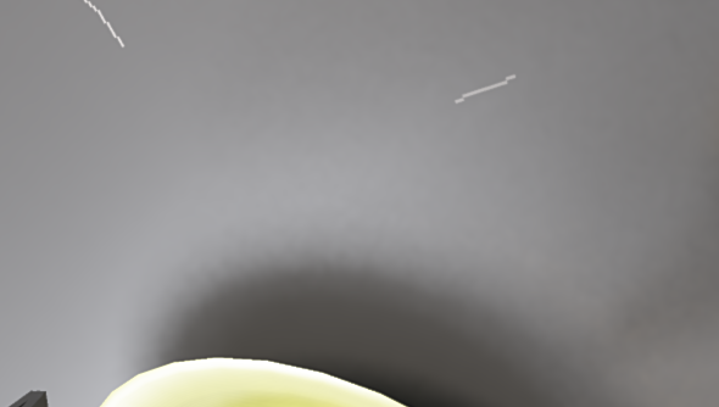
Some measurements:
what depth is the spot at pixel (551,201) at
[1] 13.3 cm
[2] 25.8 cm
1
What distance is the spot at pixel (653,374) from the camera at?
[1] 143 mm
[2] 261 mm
1
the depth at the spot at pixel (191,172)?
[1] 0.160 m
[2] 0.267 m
1
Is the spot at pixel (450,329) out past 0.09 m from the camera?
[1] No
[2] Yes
2
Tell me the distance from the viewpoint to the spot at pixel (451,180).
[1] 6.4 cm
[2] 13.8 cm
2
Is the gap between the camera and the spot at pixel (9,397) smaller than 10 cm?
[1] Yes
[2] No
2
